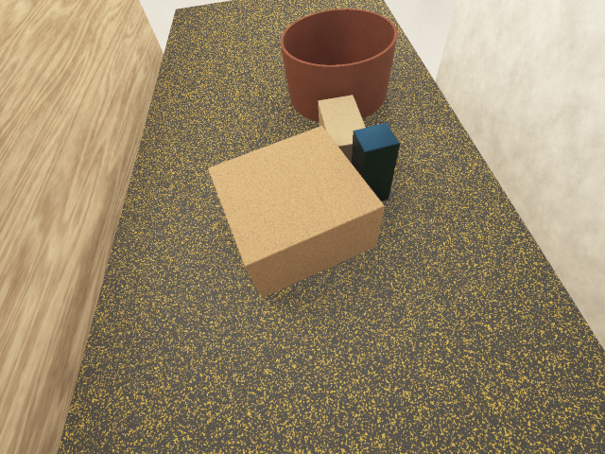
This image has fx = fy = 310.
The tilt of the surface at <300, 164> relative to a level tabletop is 0 degrees.
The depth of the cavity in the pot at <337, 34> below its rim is 0.107m.
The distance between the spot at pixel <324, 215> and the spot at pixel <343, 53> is 0.484m.
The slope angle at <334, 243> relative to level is 90 degrees.
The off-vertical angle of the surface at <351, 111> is 90 degrees.
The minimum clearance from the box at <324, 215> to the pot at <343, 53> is 0.119m.
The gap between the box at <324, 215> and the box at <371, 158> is 0.013m.
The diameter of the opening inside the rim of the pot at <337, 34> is 0.198m.
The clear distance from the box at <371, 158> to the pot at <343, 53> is 0.150m.
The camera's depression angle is 56 degrees.
